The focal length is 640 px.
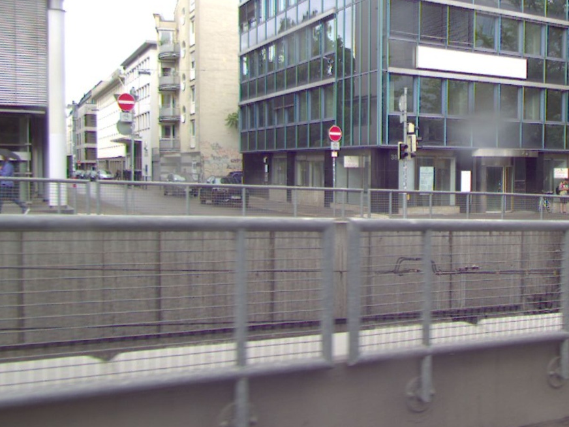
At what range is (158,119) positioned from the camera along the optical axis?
6117 cm

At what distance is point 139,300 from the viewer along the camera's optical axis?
10.7 meters

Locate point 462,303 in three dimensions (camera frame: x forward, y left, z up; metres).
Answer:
(13.52, -3.83, -1.88)

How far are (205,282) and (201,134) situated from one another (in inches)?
1713

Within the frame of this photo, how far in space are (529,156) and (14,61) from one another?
23.0 m

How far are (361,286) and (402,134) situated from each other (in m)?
11.3

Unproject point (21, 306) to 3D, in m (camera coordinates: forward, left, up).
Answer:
(10.01, 3.81, -1.29)

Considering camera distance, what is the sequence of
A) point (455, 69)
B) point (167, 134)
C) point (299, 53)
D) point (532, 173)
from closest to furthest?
1. point (455, 69)
2. point (532, 173)
3. point (299, 53)
4. point (167, 134)

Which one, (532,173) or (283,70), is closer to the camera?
(532,173)

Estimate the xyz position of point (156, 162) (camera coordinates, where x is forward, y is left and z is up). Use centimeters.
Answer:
(6961, 1320, 520)

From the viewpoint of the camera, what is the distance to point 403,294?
41.7 ft

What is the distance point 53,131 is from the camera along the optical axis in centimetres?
2122

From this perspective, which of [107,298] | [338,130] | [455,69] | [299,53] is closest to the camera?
[107,298]

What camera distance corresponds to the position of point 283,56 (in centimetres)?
3539

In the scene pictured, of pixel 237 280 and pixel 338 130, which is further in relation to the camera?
pixel 338 130

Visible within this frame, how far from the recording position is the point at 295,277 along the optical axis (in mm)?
11751

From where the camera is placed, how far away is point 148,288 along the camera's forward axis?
35.4 feet

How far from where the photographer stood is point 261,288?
11.5 m

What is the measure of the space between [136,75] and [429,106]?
54.9m

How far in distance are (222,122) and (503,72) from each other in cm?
2936

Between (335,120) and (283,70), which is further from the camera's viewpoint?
(283,70)

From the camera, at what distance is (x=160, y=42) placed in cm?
5921

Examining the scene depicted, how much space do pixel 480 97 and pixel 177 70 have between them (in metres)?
32.0
